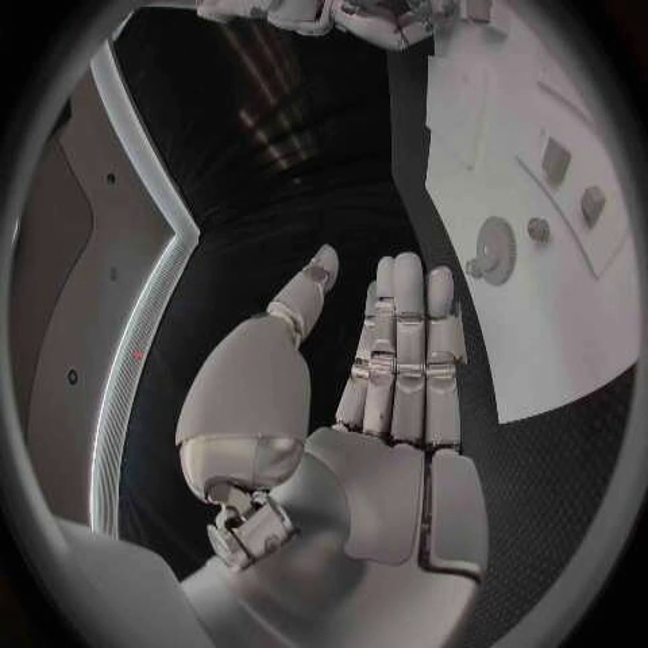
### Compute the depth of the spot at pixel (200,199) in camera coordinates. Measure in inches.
47.7 inches or so.

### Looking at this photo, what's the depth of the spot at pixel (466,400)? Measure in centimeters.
I'd say 23.4 centimeters.

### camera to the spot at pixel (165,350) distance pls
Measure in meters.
It's 0.963 meters away.

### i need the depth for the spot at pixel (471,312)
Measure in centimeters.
Looks like 21.5 centimeters.

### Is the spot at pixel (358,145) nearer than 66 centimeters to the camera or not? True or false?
False

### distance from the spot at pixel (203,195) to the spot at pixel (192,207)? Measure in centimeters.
My estimate is 20.4 centimeters.

